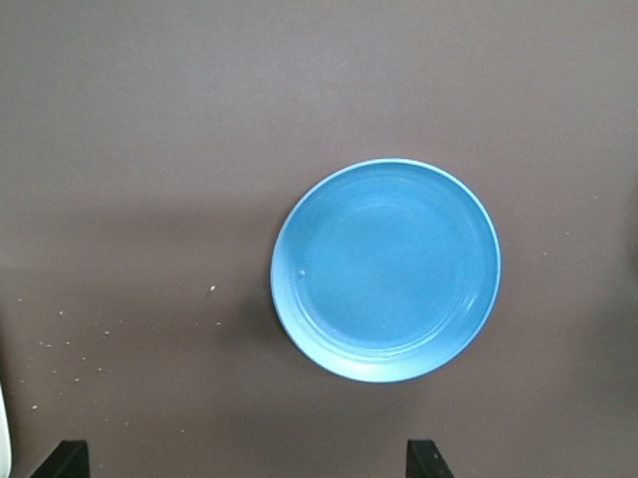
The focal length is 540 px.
Could you estimate how far the spot at [587, 261] is from the camera? I need it in inches. Just the number.
20.2
For this image, is the spot at [597, 205] less than 10 inches away from the camera? Write 1 for yes and 0 for no.
0
Can you tell if the spot at [622, 335] is more than 52 inches away from the camera? Write 1 for yes and 0 for no.
0
Tell me the distance between the spot at [463, 281] and the spot at [622, 335]. I need it in inches. Just the number.
7.0
Can you tell how far the spot at [463, 281] is from the camera? I need it in inches. Just the number.
19.2
Estimate depth: the spot at [95, 337]. I need it in inches. Just the number.
18.4
Estimate depth: the spot at [368, 396]. I need it in inches. Just the number.
20.2
